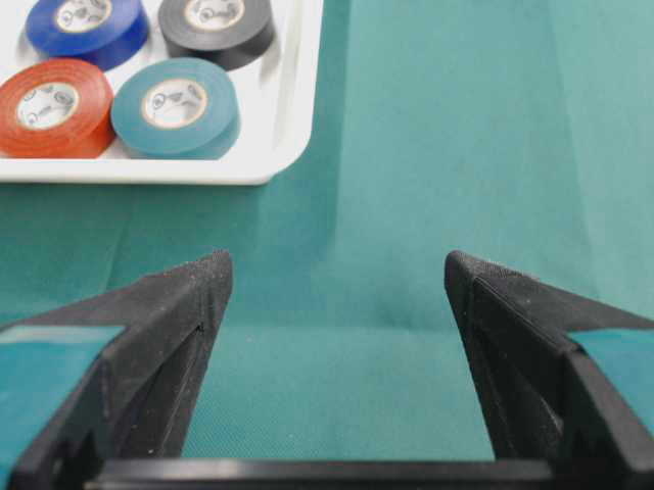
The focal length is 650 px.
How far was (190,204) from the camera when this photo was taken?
356 mm

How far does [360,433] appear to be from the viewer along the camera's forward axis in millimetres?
285

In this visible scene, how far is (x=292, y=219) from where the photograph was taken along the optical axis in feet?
1.14

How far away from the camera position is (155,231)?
0.35m

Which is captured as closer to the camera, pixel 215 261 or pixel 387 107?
pixel 215 261

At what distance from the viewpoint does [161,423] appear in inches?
5.01

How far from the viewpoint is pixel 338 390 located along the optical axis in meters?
0.30

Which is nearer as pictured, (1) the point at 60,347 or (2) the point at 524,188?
(1) the point at 60,347

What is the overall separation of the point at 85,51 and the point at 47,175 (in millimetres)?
108

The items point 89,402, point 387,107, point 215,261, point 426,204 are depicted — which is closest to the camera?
point 89,402

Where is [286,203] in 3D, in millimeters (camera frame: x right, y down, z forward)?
(-16, -20, 353)

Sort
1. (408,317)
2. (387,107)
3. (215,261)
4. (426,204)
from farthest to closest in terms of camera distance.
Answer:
(387,107)
(426,204)
(408,317)
(215,261)

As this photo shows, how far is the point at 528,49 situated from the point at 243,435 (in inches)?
11.30

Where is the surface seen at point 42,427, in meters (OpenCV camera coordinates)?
(-0.038, 0.026, 0.090)

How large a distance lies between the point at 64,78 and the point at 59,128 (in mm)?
39

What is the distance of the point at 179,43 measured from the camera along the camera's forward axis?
0.39 metres

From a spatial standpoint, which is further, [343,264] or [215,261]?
[343,264]

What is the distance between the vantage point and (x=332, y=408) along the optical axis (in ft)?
0.96

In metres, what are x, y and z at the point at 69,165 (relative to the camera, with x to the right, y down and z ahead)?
(-0.123, -0.037, 0.324)

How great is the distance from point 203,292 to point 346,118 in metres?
0.26

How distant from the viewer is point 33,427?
0.294 ft

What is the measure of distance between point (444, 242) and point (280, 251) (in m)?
0.08
